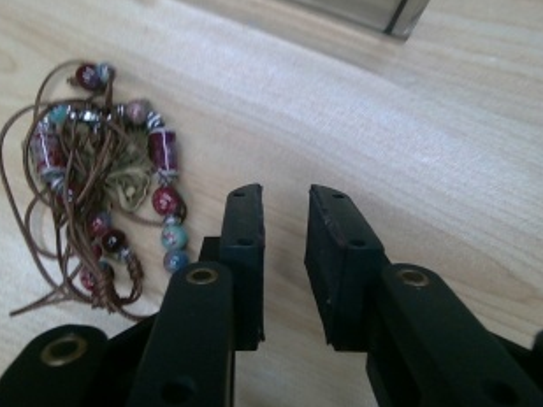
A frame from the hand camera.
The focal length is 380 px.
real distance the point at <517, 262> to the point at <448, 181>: 1.3 inches
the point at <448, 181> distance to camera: 5.0 inches
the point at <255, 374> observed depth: 4.6 inches
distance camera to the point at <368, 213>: 4.9 inches
